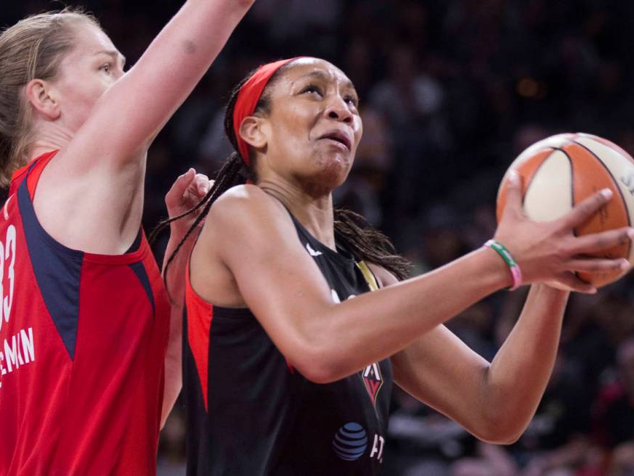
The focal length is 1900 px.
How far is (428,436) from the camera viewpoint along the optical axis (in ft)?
43.7

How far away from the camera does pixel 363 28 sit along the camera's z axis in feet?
68.2

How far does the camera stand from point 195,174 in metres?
6.40

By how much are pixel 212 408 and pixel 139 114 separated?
2.66 feet

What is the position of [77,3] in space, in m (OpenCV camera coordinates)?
(-2.55, -2.50, 20.22)

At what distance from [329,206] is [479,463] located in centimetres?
736

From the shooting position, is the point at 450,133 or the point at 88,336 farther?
the point at 450,133

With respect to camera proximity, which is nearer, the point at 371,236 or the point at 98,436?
the point at 98,436

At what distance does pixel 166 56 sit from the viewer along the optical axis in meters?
5.04

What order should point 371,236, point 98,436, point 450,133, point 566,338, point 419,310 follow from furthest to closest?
point 450,133 → point 566,338 → point 371,236 → point 98,436 → point 419,310

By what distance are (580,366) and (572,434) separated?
0.79 metres

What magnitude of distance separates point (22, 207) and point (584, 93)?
1509 centimetres

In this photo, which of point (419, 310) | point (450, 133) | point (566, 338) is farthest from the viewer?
point (450, 133)

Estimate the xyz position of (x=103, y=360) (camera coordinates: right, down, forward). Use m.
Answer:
(-0.59, 0.34, 5.28)

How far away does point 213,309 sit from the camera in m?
4.97

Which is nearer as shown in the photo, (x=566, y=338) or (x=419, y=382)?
(x=419, y=382)

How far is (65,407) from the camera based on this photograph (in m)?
5.22

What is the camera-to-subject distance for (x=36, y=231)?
538cm

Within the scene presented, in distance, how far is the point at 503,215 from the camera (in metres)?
4.40

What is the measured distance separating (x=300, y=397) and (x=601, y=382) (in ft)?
29.2

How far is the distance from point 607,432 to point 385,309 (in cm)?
869

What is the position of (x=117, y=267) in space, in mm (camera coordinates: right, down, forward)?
(-562, 83, 5352)

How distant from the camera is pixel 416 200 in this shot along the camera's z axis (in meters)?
19.0
